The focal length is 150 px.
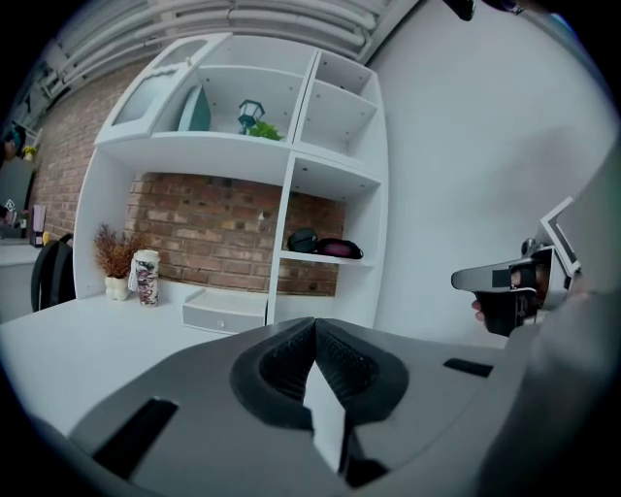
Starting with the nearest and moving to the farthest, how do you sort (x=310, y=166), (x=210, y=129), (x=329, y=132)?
(x=310, y=166)
(x=210, y=129)
(x=329, y=132)

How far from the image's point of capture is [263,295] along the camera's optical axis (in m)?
0.507

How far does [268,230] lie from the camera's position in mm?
598

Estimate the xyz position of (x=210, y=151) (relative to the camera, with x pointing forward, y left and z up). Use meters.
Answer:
(0.319, 0.284, 0.267)

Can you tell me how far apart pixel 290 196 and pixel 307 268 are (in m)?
0.328

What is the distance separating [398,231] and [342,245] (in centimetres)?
35.5

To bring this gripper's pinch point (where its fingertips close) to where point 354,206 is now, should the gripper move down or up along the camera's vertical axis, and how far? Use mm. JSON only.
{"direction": "up", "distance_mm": 203}

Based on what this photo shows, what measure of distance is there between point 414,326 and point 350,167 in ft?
1.845

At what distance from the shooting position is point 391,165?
60.9 cm

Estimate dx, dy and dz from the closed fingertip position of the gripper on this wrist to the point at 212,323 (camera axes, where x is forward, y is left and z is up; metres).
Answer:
(0.215, 0.277, -0.154)

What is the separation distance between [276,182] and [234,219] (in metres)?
0.229

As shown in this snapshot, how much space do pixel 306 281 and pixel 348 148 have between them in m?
0.653

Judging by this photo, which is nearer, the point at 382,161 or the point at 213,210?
the point at 382,161

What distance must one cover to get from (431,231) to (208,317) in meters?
0.738

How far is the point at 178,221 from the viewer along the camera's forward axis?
486 millimetres

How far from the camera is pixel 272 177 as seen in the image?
1.542ft

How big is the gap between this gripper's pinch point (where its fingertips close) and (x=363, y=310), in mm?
352

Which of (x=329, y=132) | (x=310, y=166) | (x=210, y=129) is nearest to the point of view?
(x=310, y=166)

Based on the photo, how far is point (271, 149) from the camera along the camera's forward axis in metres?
0.316

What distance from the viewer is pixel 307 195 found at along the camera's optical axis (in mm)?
647

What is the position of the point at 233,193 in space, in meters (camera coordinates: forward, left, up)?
(0.554, 0.329, 0.225)

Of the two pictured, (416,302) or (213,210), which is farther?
(213,210)

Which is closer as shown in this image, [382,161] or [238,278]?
[382,161]

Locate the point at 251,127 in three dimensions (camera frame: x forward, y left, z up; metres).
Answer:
(0.341, 0.175, 0.350)

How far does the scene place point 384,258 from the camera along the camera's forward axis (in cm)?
61.2

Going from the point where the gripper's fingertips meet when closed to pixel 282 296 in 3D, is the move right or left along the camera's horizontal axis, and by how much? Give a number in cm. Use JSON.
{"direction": "left", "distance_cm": 11.7}

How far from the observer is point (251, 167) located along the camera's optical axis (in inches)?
16.08
